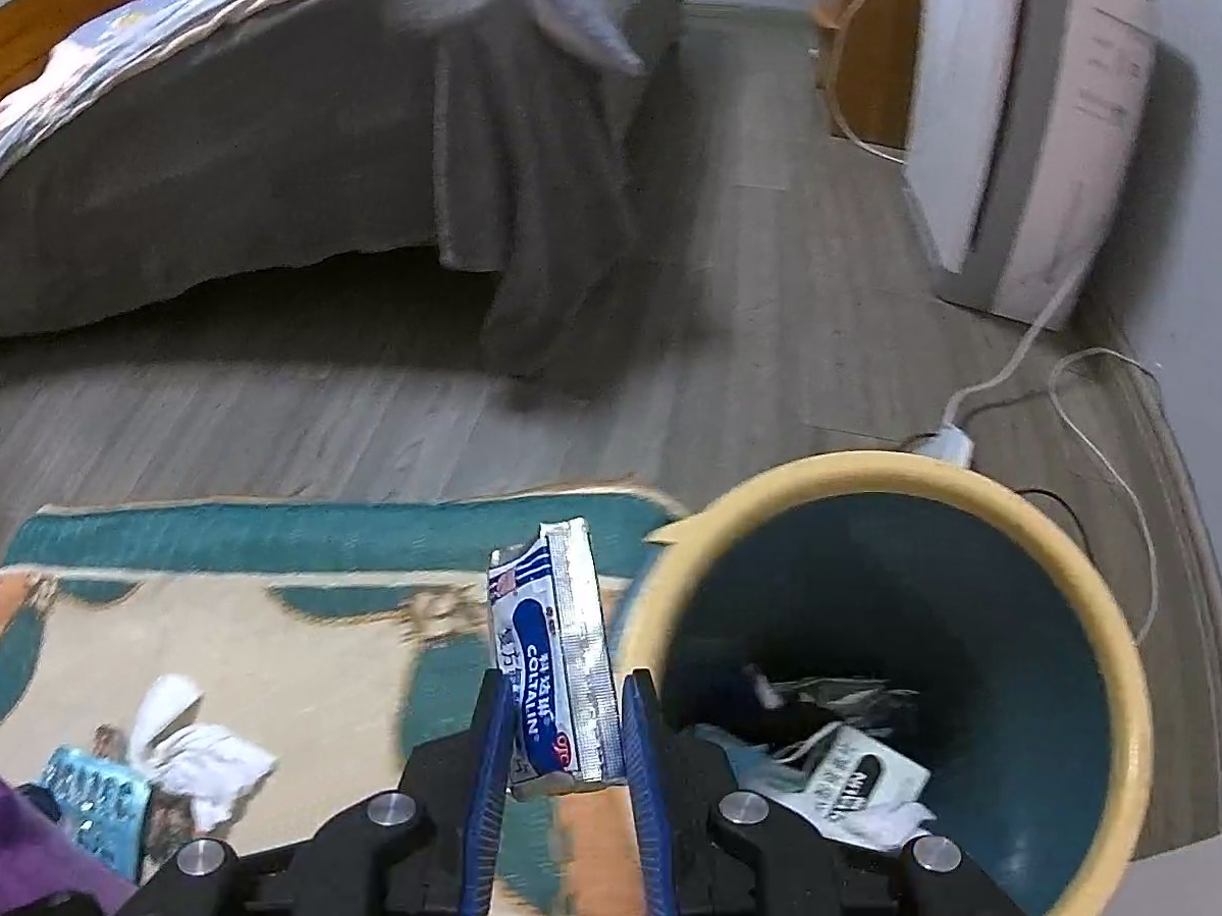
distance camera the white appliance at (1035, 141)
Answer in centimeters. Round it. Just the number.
49

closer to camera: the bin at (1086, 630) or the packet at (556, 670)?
packet

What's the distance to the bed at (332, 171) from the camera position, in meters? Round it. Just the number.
0.59

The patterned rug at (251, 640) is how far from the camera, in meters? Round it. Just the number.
0.30

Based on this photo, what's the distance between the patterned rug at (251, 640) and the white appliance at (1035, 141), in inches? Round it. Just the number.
37

